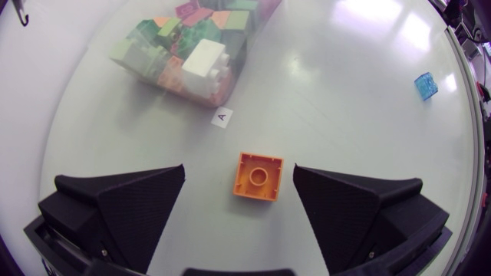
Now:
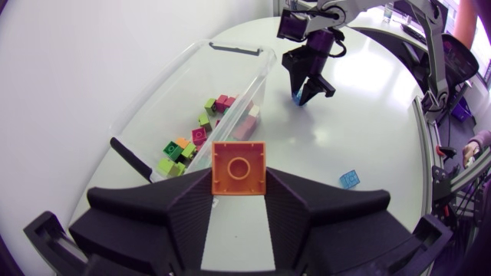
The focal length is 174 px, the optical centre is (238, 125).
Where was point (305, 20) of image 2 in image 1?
out of view
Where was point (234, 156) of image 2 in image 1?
moved
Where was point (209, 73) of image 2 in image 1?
out of view
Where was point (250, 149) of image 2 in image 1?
moved
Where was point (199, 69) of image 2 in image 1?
out of view
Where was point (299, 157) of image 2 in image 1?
[359, 41]
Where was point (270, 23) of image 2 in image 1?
out of view
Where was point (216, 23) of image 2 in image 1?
out of view
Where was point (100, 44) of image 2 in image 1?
out of view
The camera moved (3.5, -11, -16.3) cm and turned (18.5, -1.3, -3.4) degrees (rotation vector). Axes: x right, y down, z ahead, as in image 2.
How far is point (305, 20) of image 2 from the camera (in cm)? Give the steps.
Match in image 1: out of view, so can't triangulate
Depth ≈ 27.5 cm
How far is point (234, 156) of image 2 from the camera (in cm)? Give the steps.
Match in image 1: it moved, so can't triangulate
Depth ≈ 10.7 cm
